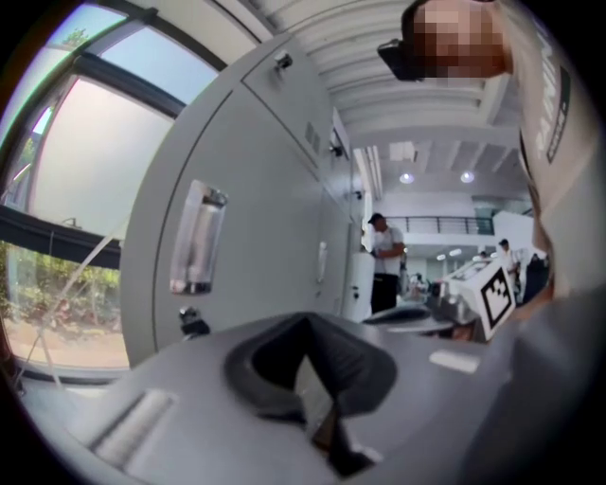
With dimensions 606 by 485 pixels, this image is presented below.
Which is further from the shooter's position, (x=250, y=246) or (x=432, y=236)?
(x=432, y=236)

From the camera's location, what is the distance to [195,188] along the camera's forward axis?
0.368 ft

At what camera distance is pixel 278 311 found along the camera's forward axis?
0.729 feet

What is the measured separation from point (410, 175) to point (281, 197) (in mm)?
6315

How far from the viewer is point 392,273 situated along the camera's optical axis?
60.45 inches

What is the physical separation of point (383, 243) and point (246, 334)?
1.789m

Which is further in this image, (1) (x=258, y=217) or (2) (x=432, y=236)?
(2) (x=432, y=236)

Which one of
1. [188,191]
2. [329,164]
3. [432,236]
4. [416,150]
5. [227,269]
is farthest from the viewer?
[432,236]

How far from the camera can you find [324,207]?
0.370 metres

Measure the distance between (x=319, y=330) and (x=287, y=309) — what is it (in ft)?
0.545

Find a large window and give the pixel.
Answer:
(85, 188)

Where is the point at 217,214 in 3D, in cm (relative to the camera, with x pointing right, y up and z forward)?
(-9.2, 3.0, 13.5)

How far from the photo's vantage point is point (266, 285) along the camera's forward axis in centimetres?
20.0

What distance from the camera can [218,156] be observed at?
128mm

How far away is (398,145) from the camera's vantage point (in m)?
3.449

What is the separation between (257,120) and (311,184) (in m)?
0.173

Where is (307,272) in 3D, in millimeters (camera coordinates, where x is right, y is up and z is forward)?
(6, -62, 301)

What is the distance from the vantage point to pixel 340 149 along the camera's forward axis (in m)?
0.398
